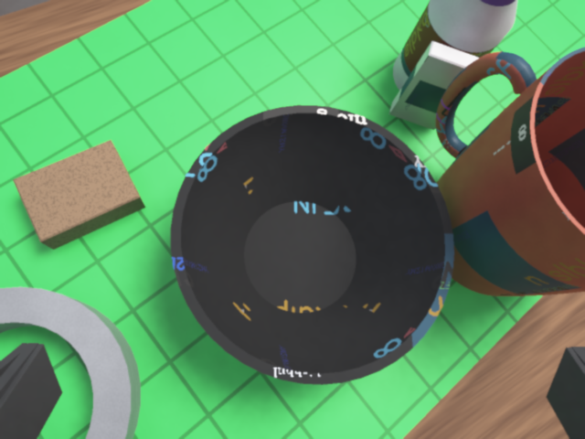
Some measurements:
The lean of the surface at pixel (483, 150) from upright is 2°.
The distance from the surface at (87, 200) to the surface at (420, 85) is 191 mm.
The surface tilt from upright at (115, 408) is 90°.
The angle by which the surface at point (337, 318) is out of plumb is 36°.
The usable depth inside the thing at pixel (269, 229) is 50 mm.
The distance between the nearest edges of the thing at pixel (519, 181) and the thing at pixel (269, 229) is 7 mm.
